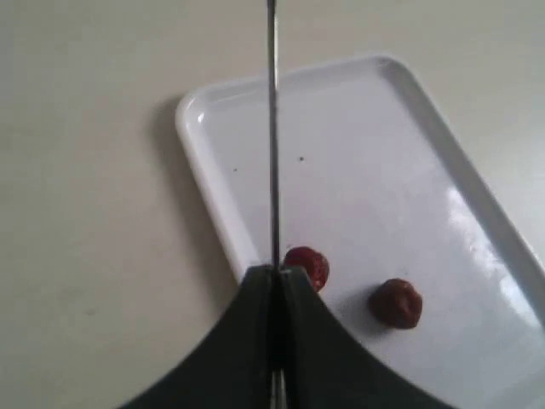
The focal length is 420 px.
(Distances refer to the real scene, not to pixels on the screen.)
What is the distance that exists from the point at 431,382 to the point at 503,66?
0.279 meters

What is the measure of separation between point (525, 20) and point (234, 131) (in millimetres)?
327

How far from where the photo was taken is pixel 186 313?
0.741 feet

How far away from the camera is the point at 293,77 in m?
0.307

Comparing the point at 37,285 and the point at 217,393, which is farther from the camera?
the point at 37,285

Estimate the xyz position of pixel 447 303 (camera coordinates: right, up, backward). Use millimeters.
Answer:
(109, -73, -261)

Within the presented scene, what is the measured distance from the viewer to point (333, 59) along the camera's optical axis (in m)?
0.329

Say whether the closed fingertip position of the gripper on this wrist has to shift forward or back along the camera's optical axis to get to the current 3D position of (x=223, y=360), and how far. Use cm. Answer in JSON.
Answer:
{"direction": "back", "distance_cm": 4.9}

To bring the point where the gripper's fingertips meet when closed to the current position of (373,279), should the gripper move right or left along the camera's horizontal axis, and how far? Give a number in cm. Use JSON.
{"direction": "right", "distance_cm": 6.1}

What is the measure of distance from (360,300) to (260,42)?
0.660 feet

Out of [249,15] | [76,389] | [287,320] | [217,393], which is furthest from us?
[249,15]

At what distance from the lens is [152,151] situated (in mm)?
262

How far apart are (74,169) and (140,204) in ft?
0.143

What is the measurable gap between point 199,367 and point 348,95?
274 millimetres

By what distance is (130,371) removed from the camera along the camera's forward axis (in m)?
0.209

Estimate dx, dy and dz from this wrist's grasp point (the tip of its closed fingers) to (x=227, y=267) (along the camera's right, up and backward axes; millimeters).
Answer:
(-26, -16, -121)

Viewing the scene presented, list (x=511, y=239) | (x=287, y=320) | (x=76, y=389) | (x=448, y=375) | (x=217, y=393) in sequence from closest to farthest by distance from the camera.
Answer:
1. (x=217, y=393)
2. (x=287, y=320)
3. (x=76, y=389)
4. (x=448, y=375)
5. (x=511, y=239)

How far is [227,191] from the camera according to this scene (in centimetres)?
26.0

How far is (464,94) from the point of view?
1.136 feet

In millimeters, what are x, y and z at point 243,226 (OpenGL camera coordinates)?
(-16, -25, -252)

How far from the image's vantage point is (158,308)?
0.224 meters

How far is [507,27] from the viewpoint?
15.71 inches

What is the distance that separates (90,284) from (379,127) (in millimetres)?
217

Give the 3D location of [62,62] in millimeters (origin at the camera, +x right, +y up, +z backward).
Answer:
(-135, 80, -274)

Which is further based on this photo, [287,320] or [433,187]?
[433,187]

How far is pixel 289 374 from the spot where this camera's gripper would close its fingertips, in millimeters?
34
